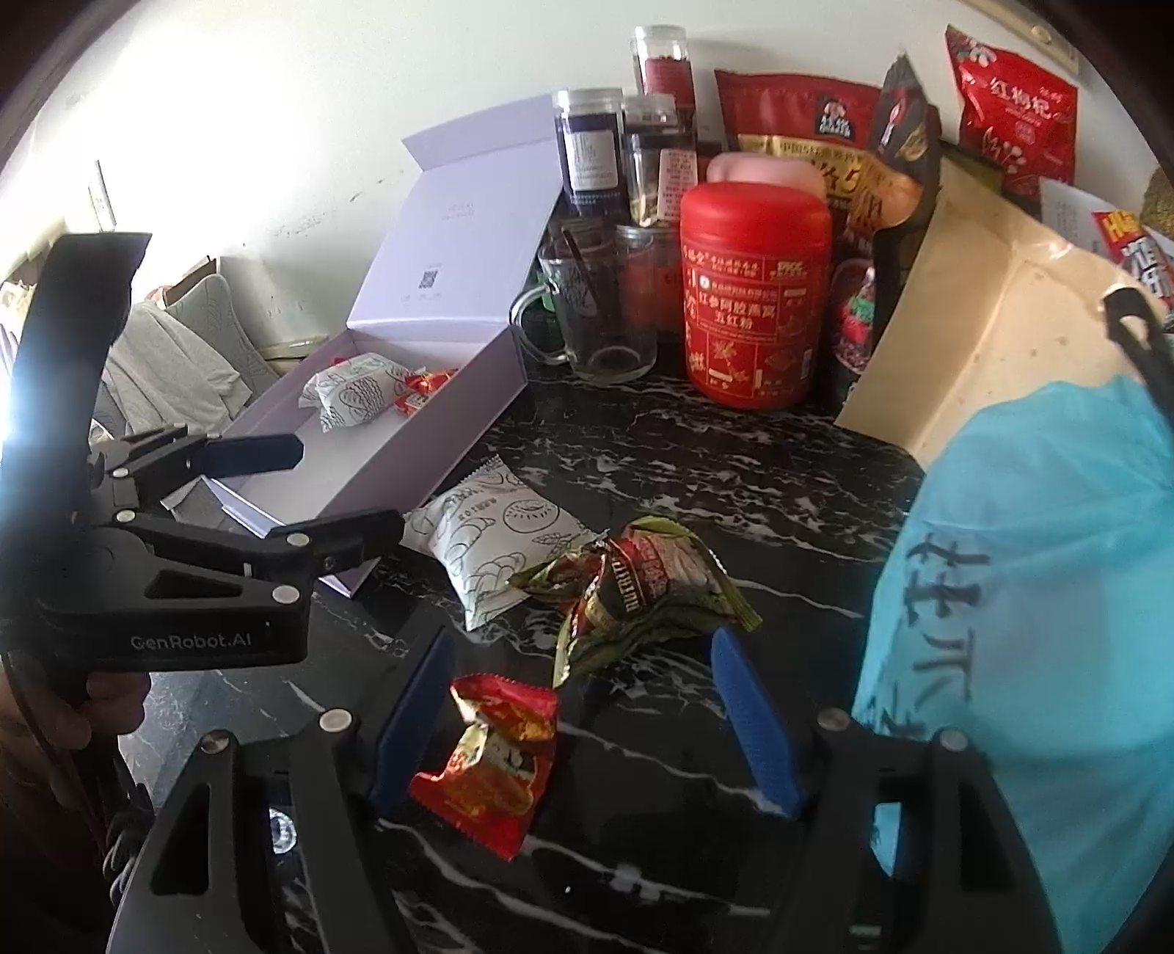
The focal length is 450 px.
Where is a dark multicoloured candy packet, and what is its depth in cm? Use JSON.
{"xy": [650, 584], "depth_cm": 17.2}
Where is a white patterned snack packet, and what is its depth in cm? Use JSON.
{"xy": [352, 392], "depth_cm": 33.9}
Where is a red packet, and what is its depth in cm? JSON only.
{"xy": [491, 787], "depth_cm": 14.3}
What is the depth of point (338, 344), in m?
0.40
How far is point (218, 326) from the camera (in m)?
0.70
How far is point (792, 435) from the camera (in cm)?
28.5
